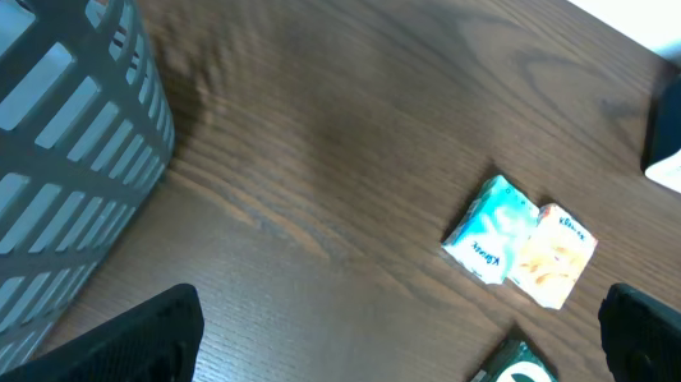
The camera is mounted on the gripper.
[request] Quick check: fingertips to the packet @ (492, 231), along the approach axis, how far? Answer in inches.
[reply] 8.0
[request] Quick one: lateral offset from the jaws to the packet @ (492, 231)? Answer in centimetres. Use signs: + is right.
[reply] 7.6
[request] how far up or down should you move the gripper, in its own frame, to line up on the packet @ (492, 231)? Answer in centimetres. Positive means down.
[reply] 12.3
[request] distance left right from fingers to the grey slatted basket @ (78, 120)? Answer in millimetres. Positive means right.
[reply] -143
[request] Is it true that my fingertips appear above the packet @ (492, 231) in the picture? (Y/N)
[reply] N
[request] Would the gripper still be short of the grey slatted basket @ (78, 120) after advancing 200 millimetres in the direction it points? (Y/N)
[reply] N
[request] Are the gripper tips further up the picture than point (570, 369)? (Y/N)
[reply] Y
